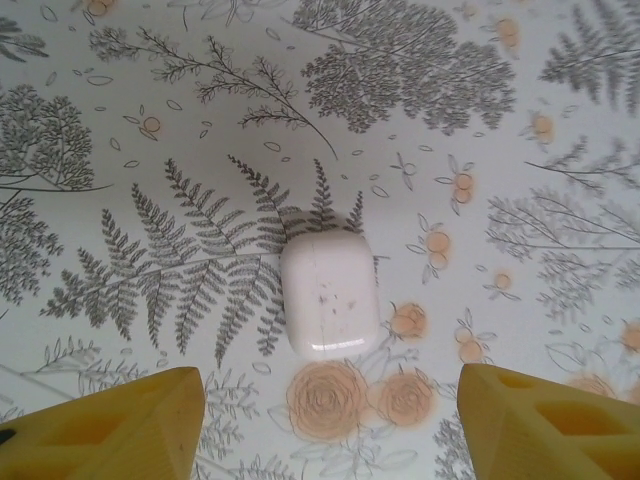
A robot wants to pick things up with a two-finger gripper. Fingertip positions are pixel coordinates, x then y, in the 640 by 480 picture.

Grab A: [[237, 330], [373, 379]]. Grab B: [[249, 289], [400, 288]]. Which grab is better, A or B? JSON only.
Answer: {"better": "B", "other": "slips"}

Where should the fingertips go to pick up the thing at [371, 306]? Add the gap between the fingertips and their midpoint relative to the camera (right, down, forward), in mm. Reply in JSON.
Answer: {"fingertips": [[258, 299], [392, 287]], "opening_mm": 67, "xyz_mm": [2, 26, 192]}

